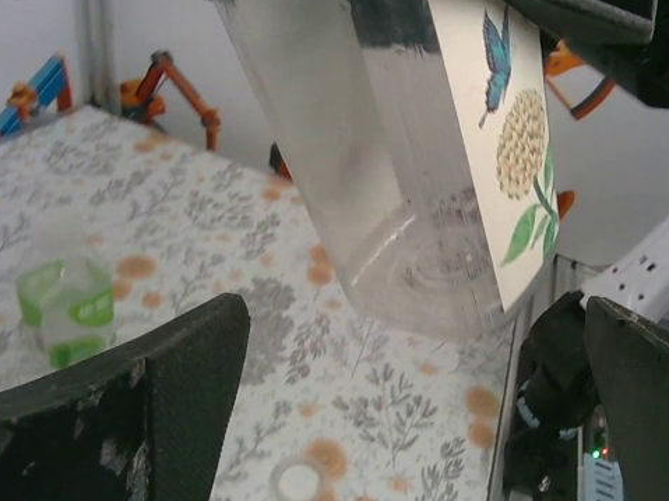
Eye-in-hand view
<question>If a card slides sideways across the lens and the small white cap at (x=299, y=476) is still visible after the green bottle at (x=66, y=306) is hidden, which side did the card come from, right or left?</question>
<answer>Left.</answer>
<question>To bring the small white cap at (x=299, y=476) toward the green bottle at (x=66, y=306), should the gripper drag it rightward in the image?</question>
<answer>No.</answer>
